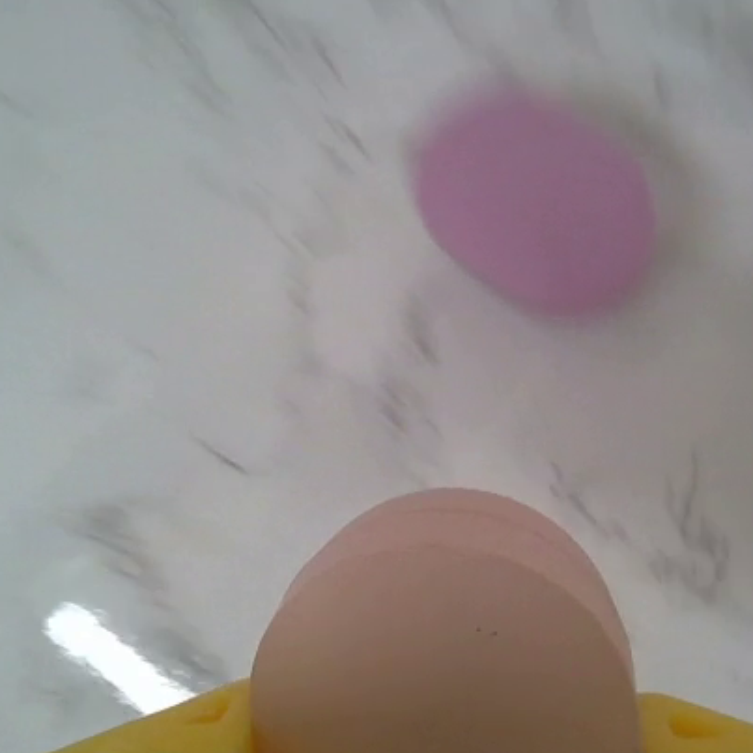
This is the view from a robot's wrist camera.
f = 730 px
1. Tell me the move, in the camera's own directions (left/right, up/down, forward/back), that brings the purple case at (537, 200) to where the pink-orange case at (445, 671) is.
Left 0.7 inches, down 3.0 inches, back 3.4 inches.
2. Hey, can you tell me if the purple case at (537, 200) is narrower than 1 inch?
No.
